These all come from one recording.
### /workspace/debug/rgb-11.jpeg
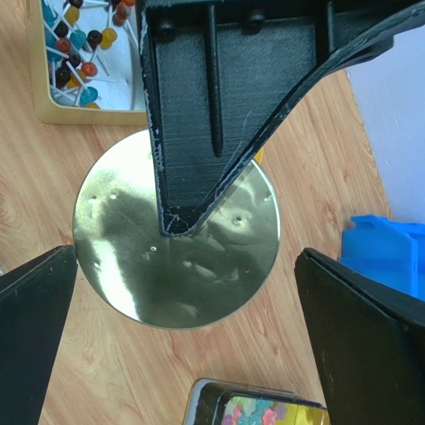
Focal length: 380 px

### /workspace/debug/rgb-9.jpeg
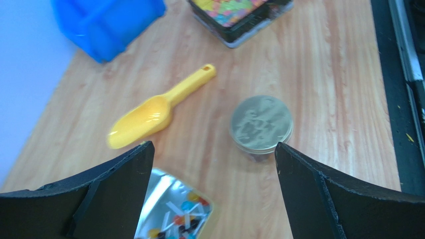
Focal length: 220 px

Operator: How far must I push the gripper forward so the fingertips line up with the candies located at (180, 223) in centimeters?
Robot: 0.6 cm
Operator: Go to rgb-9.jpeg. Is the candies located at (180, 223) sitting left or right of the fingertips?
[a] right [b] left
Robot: [b] left
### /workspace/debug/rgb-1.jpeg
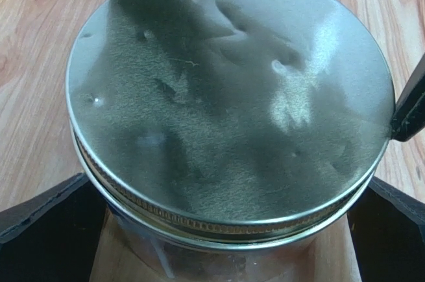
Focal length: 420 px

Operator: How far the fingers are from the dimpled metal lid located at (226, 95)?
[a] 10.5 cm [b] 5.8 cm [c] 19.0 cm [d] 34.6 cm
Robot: [b] 5.8 cm
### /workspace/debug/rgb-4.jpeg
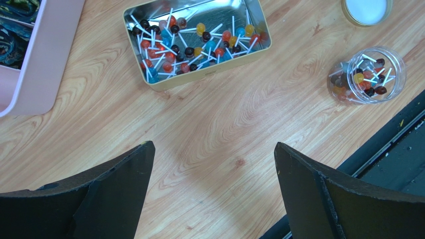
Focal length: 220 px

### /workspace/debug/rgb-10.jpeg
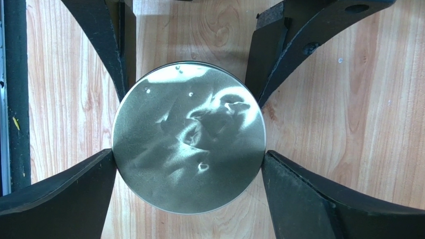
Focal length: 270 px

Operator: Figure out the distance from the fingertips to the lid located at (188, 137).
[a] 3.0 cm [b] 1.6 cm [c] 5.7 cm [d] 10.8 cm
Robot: [b] 1.6 cm
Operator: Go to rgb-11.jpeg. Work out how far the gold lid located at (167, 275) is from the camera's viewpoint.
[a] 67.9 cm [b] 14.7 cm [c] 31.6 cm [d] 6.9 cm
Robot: [b] 14.7 cm
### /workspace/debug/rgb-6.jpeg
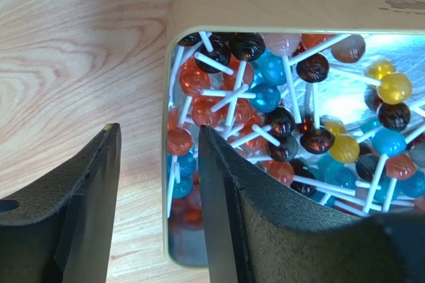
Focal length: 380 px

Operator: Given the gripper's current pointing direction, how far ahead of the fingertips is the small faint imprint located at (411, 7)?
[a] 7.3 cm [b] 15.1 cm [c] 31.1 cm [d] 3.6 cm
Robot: [d] 3.6 cm
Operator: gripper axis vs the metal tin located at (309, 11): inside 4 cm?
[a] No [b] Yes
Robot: [a] No
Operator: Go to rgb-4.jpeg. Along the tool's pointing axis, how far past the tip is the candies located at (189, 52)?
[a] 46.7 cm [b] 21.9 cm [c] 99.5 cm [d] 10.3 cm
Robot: [b] 21.9 cm
